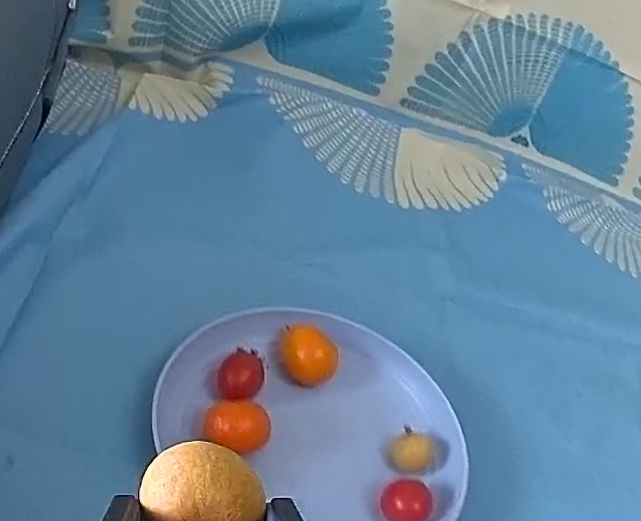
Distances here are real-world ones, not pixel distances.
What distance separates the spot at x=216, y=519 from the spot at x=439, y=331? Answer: 44.2cm
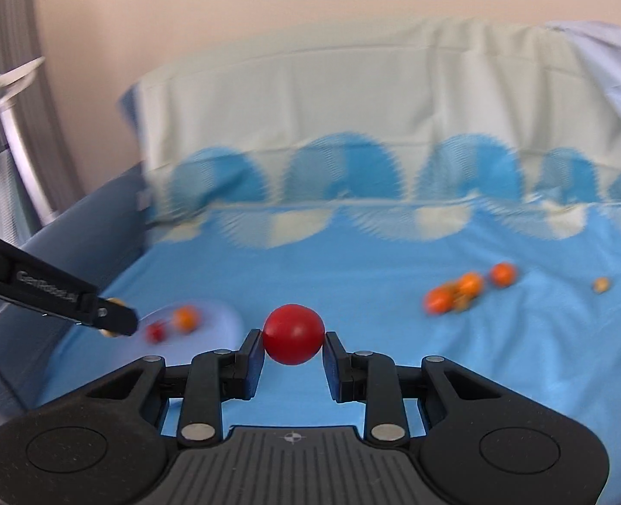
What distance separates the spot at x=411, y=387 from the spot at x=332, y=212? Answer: 61.9cm
